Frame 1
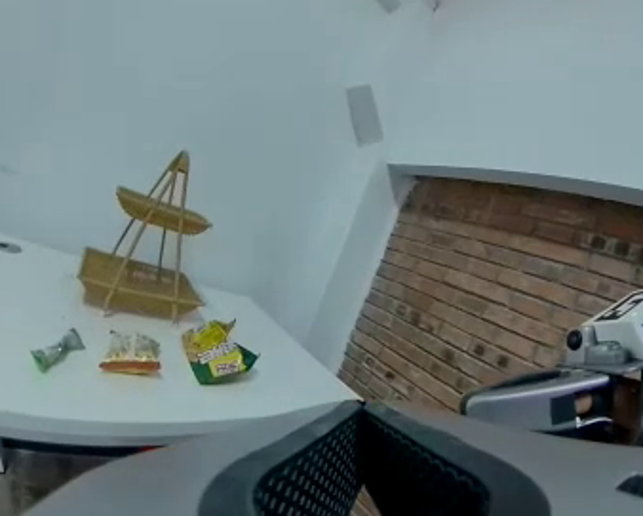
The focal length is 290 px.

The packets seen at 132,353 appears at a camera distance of 364 millimeters.
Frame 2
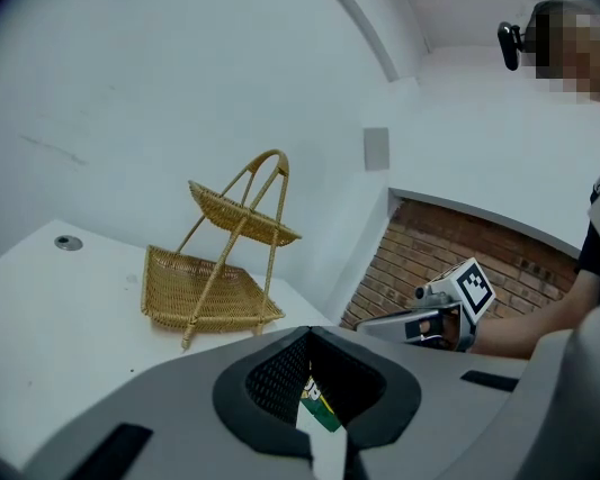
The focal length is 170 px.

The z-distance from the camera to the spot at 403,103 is 708 millimeters.
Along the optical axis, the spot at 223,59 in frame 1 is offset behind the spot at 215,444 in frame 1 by 717 millimeters.
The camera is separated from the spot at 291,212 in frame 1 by 1061 millimeters.
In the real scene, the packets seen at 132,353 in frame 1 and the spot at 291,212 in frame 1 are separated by 775 millimeters, point to point.
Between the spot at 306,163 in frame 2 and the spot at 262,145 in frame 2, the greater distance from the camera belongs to the spot at 306,163 in frame 2.
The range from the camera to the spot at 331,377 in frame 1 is 613 millimeters.
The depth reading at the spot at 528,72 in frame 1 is 691 millimeters.
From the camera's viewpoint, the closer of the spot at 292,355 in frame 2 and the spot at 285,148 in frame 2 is the spot at 292,355 in frame 2.
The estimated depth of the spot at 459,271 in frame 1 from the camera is 882 millimeters.
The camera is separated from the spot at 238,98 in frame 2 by 431 millimeters.
